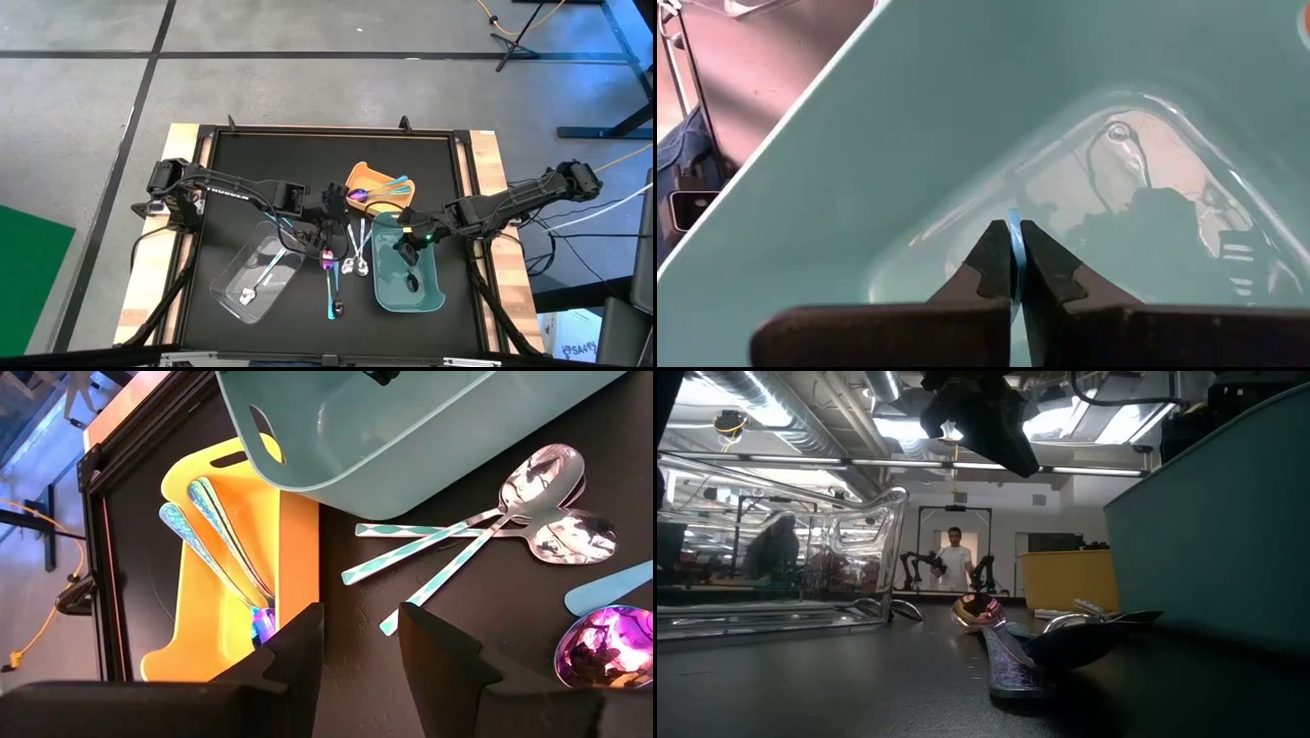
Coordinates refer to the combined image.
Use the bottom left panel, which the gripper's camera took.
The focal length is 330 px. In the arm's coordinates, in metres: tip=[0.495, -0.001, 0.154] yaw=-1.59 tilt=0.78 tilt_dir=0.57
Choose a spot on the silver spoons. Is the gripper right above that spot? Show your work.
Silver spoons: pixel (556, 503)
Spot straight below the gripper: (446, 634)
Error right in the picture ≈ 0.078 m
Error up in the picture ≈ 0.080 m
Picture right, in the arm's axes = (cos(yaw), sin(yaw)) = (cos(-1.59), sin(-1.59)) = (-0.019, -1.000)
Picture up, in the arm's axes = (-sin(yaw), cos(yaw)) = (1.000, -0.019)
Move = error right * picture right + error up * picture up = 0.078 * (-0.019, -1.000) + 0.080 * (1.000, -0.019) = (0.079, -0.080) m
Goal = tip + move = (0.495, -0.001) + (0.079, -0.080) = (0.574, -0.081) m
Length of the move = sqrt(0.079^2 + (-0.080)^2) = 0.112 m
Lined up (within 0.02 m)? 0.112 >= 0.02, so no
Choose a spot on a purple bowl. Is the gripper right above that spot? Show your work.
Purple bowl: pixel (610, 646)
Spot straight below the gripper: (446, 634)
Error right in the picture ≈ 0.087 m
Error up in the picture ≈ -0.009 m
Picture right, in the arm's axes = (cos(yaw), sin(yaw)) = (cos(-1.59), sin(-1.59)) = (-0.019, -1.000)
Picture up, in the arm's axes = (-sin(yaw), cos(yaw)) = (1.000, -0.019)
Move = error right * picture right + error up * picture up = 0.087 * (-0.019, -1.000) + (-0.009) * (1.000, -0.019) = (-0.011, -0.087) m
Goal = tip + move = (0.495, -0.001) + (-0.011, -0.087) = (0.484, -0.088) m
Length of the move = sqrt((-0.011)^2 + (-0.087)^2) = 0.088 m
Lined up (within 0.02 m)? 0.088 >= 0.02, so no
